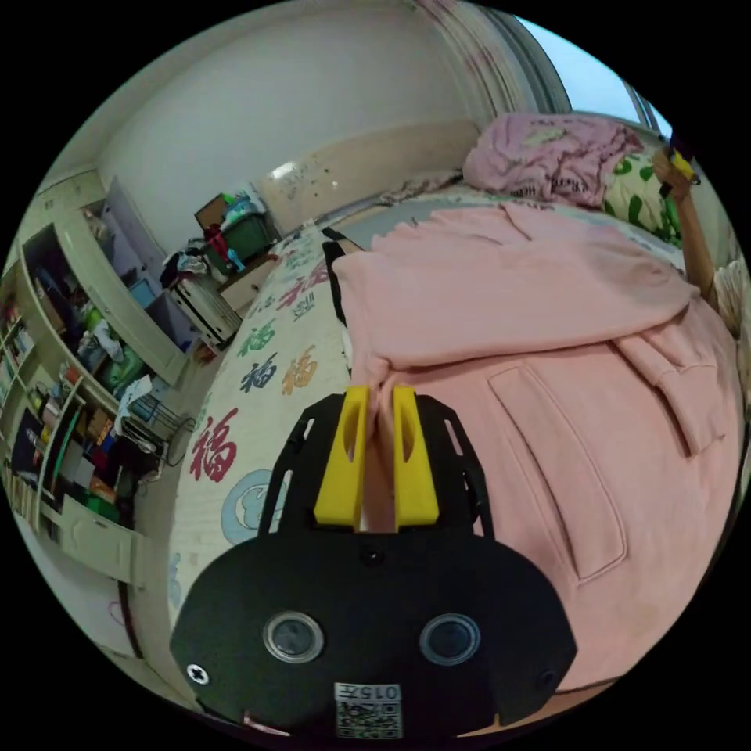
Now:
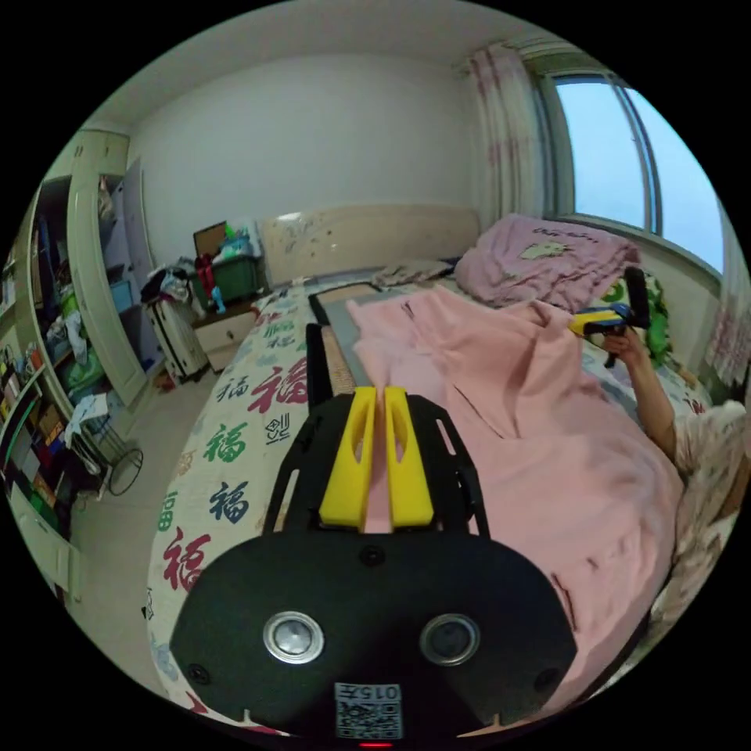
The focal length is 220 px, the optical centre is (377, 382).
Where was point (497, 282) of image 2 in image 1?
[506, 170]
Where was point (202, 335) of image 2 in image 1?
[228, 295]
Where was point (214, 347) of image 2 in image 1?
[243, 304]
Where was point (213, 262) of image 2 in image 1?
[222, 229]
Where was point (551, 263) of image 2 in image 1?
[553, 145]
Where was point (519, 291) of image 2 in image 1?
[528, 172]
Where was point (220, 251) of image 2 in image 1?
[225, 218]
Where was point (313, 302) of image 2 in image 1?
[327, 232]
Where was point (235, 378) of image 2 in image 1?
[263, 299]
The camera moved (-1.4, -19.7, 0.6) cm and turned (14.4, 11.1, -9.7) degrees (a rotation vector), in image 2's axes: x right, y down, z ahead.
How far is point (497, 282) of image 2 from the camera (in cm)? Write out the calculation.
In image 1: (506, 170)
Lens distortion: too large to triangulate
Depth by eye ≈ 100.4 cm
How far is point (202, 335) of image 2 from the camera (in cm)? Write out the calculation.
In image 1: (228, 295)
Lens distortion: too large to triangulate
Depth by eye ≈ 140.5 cm
